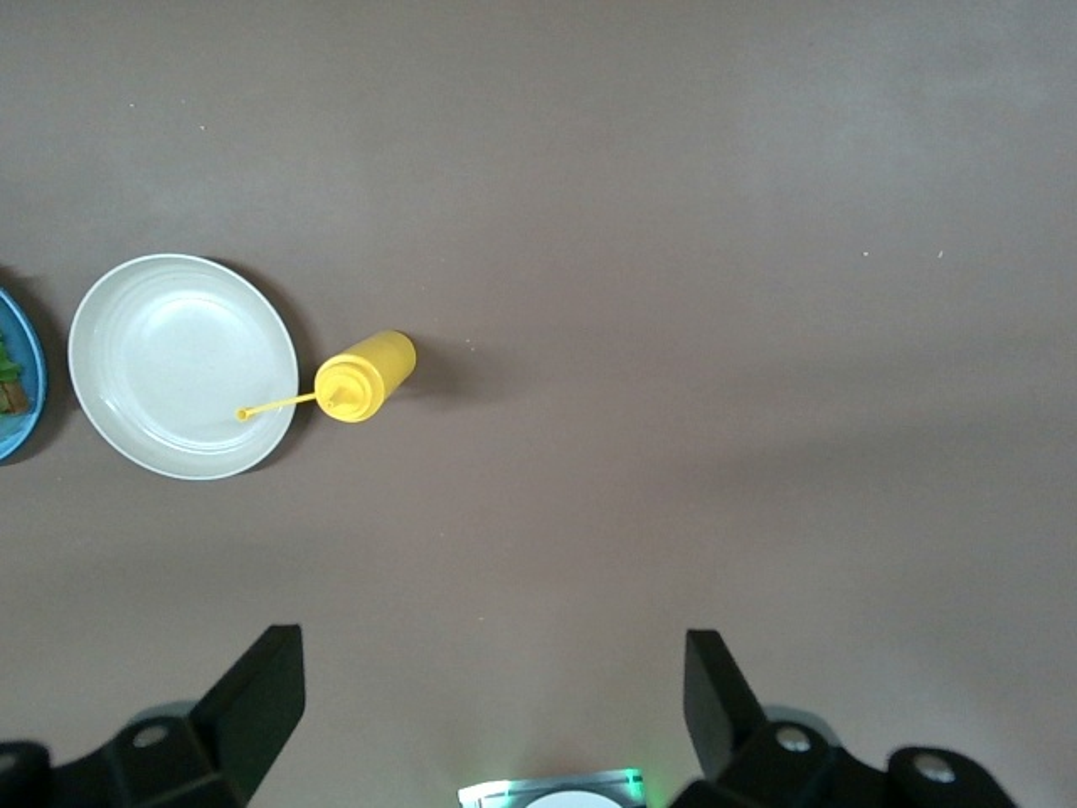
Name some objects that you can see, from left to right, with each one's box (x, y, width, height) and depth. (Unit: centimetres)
- blue plate: [0, 288, 47, 172]; 56.6 cm
- green toy tree: [0, 335, 29, 79]; 57.3 cm
- white plate: [69, 254, 229, 226]; 57.5 cm
- yellow squeeze bottle: [236, 330, 180, 93]; 43.5 cm

